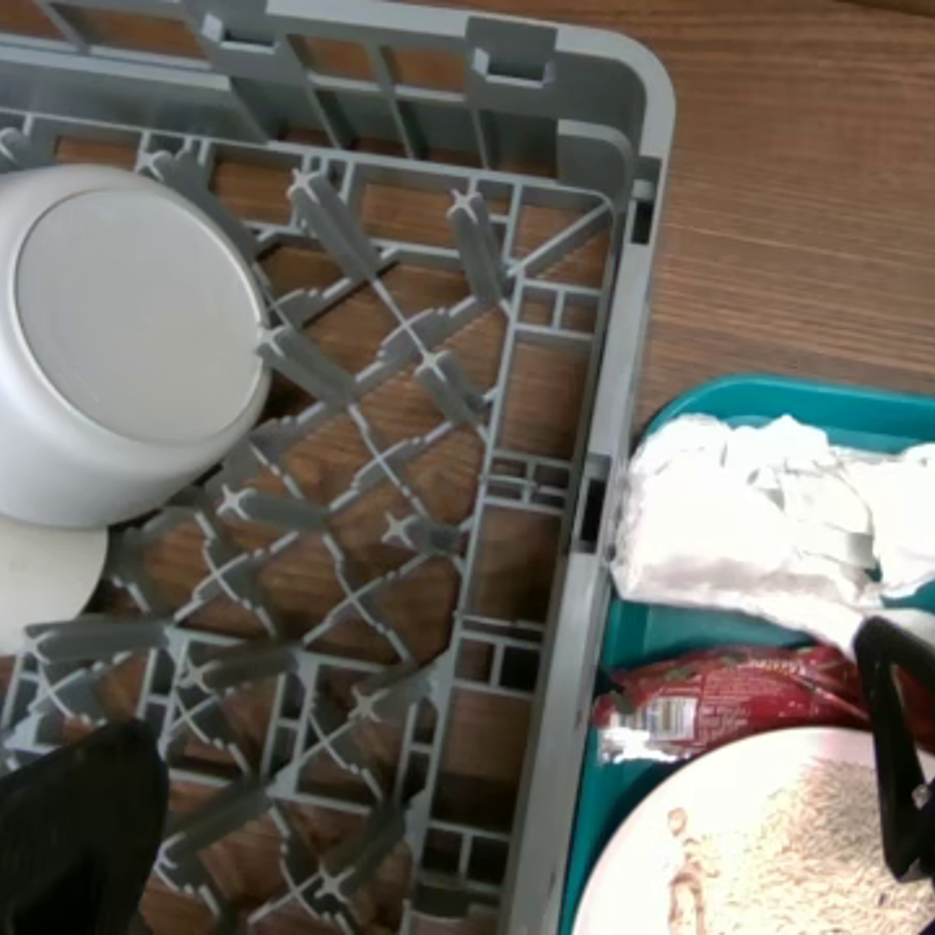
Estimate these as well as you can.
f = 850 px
Q1. How do I get my jaws over to the plate seen at (x=705, y=806)? Need all three directions. Answer in inches.
A1. 2.0 inches right, 7.2 inches down and 6.2 inches forward.

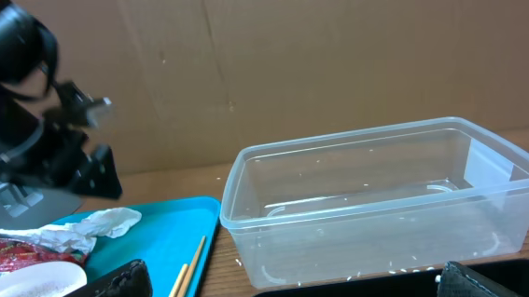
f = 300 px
Q2. How do I get my jaws over to the plate seen at (x=37, y=284)? Need all three directions. Answer in inches.
A2. 12.1 inches left, 8.1 inches down and 7.6 inches forward.

